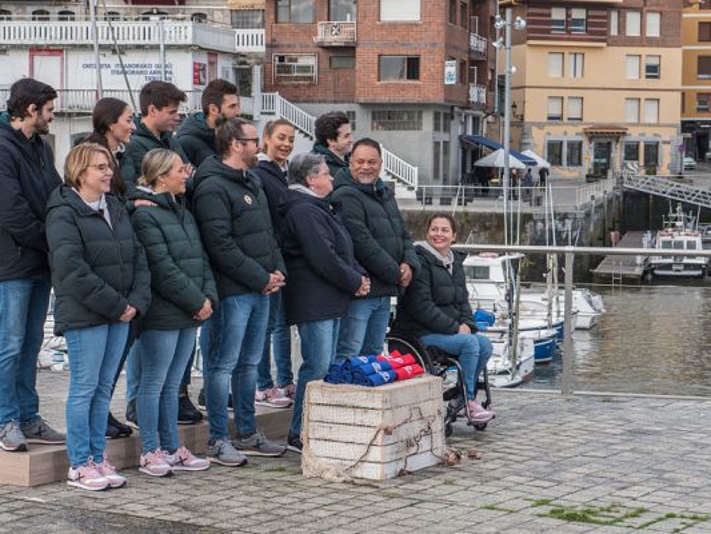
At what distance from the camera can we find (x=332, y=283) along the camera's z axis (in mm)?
9243

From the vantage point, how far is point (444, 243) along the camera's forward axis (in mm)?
10160

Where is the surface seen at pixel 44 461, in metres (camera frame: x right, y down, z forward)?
(-1.57, 0.98, 8.32)

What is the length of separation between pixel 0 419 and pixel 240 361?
1.36 metres

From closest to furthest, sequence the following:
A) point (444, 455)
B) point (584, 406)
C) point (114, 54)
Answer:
point (444, 455), point (584, 406), point (114, 54)

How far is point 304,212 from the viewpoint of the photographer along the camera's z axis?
9127 mm

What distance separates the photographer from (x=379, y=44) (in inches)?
2275

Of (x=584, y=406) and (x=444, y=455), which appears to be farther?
(x=584, y=406)

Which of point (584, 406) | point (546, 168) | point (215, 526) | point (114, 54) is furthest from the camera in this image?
point (546, 168)

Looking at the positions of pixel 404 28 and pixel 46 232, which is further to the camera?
pixel 404 28

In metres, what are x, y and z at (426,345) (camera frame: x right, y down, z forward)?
(0.43, 0.48, 10.10)

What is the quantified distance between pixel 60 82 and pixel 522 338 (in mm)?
40580

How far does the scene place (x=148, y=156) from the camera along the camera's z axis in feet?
27.8

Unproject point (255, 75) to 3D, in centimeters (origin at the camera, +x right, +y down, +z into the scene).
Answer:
(-348, -666, 5724)

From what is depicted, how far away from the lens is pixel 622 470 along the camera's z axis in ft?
29.5

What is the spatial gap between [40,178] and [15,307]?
676mm

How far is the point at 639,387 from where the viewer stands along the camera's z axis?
18198mm

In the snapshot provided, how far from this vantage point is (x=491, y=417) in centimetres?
1017

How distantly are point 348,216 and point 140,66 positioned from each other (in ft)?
154

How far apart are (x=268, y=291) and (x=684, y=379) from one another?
10800mm

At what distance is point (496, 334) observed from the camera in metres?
17.7

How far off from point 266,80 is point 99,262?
173 feet

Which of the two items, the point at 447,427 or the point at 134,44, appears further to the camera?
the point at 134,44
